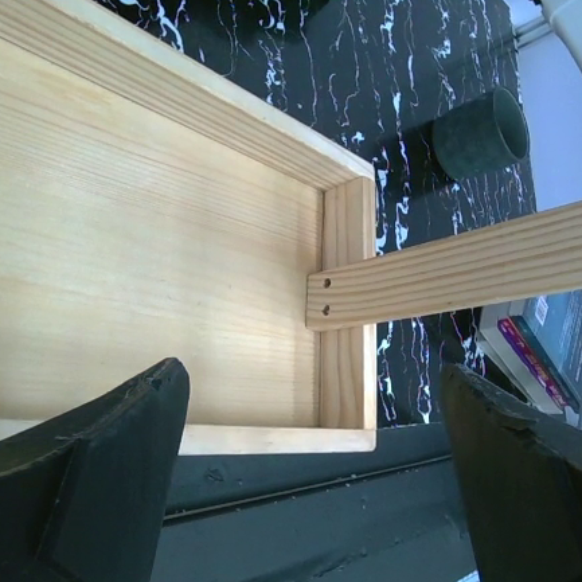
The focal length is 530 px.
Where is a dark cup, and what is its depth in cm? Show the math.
Location: (480, 137)
Opposite edges: (437, 159), (524, 116)
Apparent size = sqrt((524 - 437)^2 + (159 - 116)^2) = 97 px
True size: about 11.7 cm
Distance from the camera = focal length * true size / apparent size = 530 * 11.7 / 97 = 63.9 cm
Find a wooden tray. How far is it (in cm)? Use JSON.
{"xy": [108, 211], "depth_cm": 31.7}
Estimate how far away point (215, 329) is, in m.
0.361
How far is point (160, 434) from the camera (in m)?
0.127
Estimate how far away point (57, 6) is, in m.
0.267
